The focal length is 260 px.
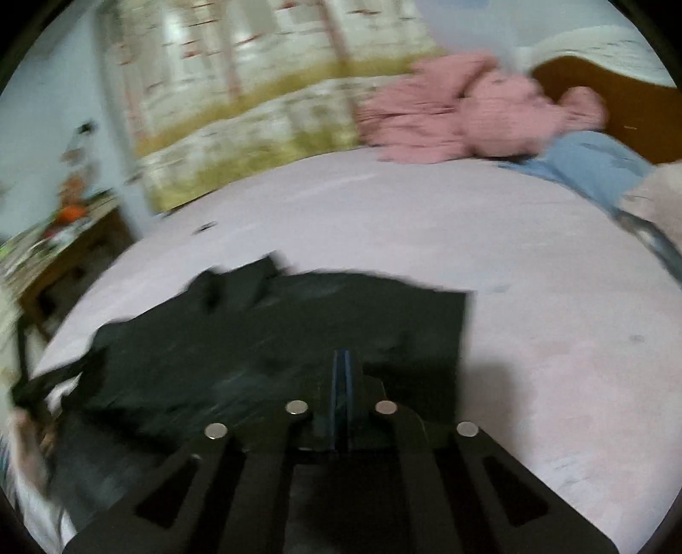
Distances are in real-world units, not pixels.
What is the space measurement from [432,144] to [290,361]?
753 millimetres

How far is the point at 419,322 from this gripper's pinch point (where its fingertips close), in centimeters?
11.6

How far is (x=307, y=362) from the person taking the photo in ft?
0.71

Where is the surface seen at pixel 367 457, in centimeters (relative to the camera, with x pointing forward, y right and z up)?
(6.4, 0.8, -4.9)

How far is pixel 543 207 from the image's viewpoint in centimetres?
35.2

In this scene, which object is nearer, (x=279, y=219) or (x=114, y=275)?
(x=279, y=219)

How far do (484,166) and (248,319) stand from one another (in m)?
0.67

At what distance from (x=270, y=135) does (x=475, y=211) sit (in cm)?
99.8

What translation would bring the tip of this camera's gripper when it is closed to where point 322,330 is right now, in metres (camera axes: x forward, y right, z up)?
(0.111, -0.017, -0.004)

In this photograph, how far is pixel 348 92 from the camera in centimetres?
86.5

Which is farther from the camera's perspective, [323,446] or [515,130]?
[515,130]

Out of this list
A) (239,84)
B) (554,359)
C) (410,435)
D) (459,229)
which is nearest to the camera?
(410,435)

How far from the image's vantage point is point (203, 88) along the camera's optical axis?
83.4 centimetres

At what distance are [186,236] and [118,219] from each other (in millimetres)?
1124

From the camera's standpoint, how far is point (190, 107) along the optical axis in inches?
33.94

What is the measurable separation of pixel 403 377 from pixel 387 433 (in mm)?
119

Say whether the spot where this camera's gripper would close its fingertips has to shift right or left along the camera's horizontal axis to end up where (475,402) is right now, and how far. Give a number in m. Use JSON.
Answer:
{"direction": "right", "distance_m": 0.105}

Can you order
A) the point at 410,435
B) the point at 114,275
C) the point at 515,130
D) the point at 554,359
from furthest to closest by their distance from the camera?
the point at 114,275, the point at 515,130, the point at 554,359, the point at 410,435

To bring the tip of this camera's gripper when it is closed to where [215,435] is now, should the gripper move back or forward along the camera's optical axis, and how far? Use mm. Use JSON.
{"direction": "back", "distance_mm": 68}

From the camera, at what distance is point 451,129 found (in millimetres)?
639

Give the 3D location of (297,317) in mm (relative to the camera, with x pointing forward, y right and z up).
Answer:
(261, -43, -30)

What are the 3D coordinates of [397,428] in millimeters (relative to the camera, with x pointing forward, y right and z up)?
(67, 17, -41)

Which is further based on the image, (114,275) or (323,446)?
(114,275)

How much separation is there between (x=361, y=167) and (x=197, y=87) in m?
0.92

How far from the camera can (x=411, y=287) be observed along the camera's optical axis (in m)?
0.26

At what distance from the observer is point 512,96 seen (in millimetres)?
429

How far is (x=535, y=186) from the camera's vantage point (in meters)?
0.42
